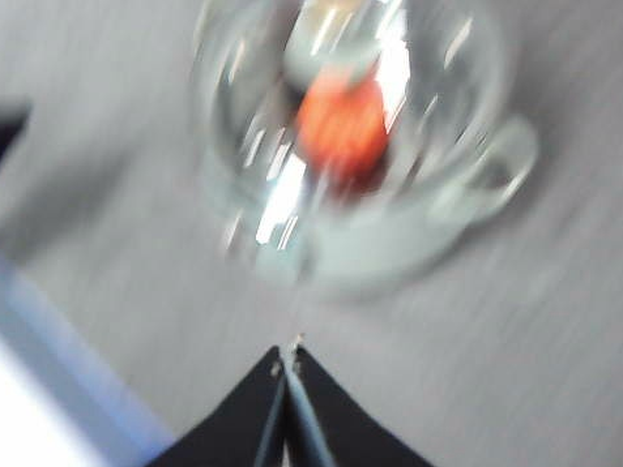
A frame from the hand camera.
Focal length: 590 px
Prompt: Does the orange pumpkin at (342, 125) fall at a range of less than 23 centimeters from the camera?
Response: No

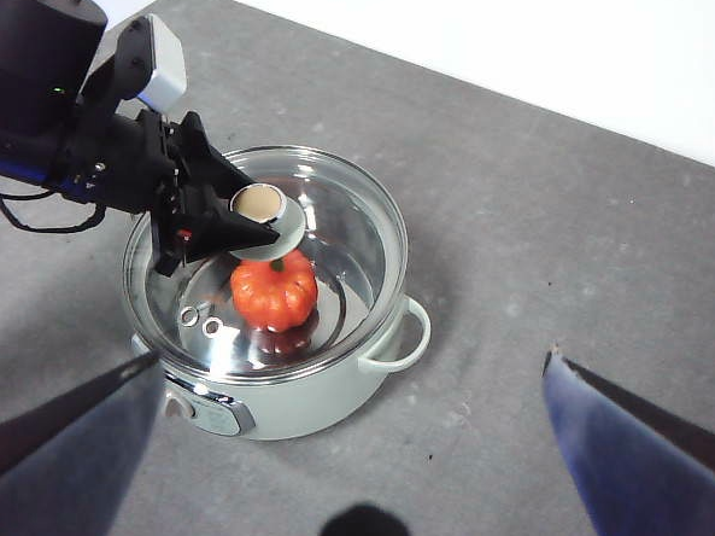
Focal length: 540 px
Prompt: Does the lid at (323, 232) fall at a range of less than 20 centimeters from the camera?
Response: No

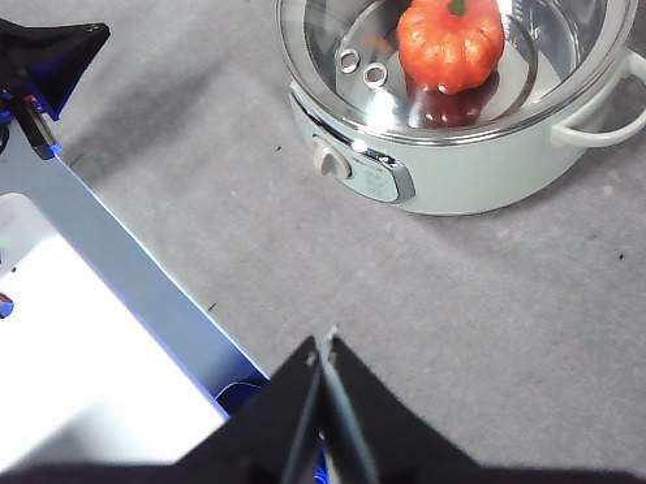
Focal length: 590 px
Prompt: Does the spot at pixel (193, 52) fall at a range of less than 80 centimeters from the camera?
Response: Yes

